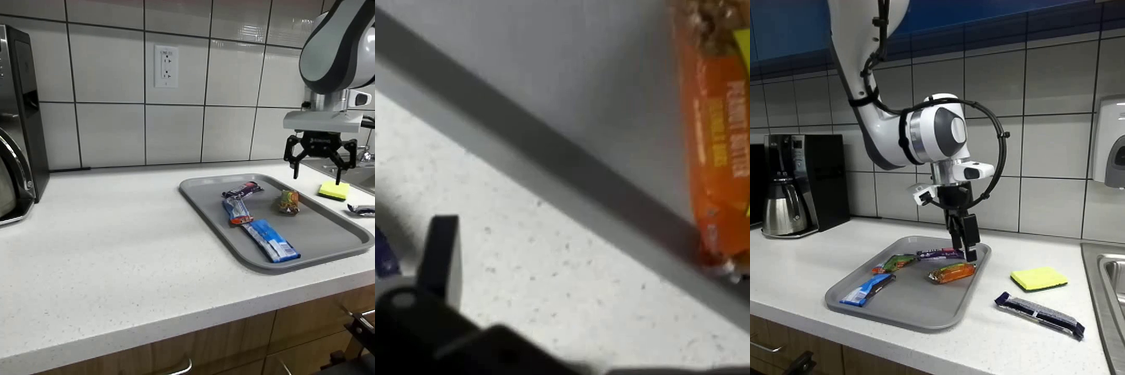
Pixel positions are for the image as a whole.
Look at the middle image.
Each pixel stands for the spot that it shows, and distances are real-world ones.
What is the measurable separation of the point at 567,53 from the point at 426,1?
5.2 centimetres

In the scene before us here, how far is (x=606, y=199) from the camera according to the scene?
9.09 inches

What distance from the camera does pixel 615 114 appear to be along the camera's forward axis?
22.7 cm

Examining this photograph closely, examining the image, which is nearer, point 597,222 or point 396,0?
point 396,0

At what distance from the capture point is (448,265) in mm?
129

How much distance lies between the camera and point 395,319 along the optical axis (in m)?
0.105

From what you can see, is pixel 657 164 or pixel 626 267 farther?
pixel 626 267

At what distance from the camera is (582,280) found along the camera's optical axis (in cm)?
26.6

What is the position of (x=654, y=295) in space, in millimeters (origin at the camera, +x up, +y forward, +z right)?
(-46, 270, 39)

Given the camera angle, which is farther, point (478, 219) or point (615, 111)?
point (478, 219)

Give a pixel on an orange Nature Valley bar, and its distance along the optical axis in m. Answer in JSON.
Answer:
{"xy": [745, 116], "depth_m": 0.198}

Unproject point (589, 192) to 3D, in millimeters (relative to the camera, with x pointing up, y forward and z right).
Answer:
(-2, 228, 10)

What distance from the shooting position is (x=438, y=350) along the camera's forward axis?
9.7 centimetres

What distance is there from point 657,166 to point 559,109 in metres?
0.044

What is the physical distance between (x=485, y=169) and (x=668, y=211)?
7.3 centimetres

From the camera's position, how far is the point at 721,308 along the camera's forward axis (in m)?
0.250

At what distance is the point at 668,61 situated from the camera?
0.714 feet

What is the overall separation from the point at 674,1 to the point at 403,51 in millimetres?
91
